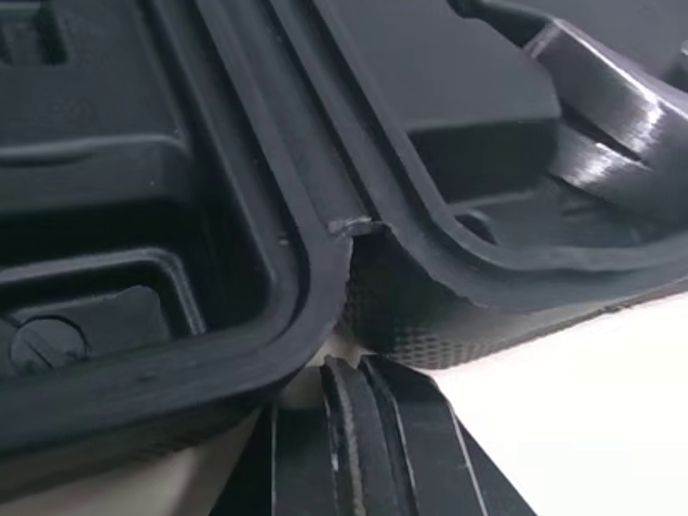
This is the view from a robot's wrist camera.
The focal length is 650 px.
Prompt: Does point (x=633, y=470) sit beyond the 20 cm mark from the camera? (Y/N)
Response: N

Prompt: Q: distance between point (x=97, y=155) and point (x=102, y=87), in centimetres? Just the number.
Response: 1.1

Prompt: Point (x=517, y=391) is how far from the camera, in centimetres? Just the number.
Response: 11.2

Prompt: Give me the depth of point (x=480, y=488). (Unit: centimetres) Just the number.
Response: 6.5

